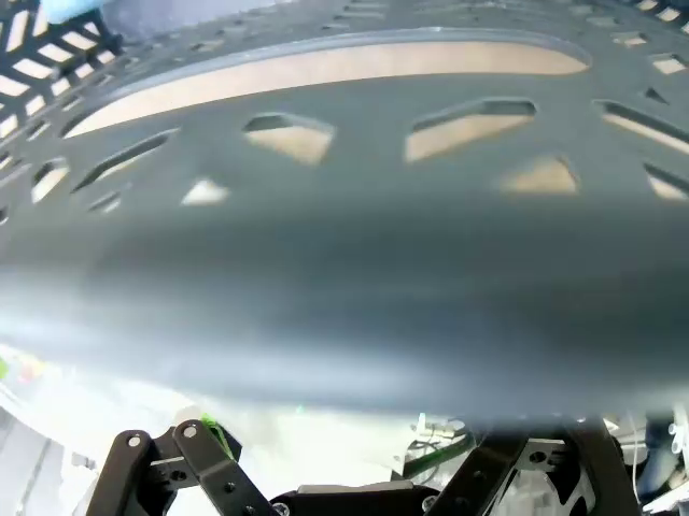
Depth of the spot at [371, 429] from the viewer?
15.0 inches
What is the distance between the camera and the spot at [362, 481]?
13.1 inches
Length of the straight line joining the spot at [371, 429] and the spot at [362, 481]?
2.4 inches
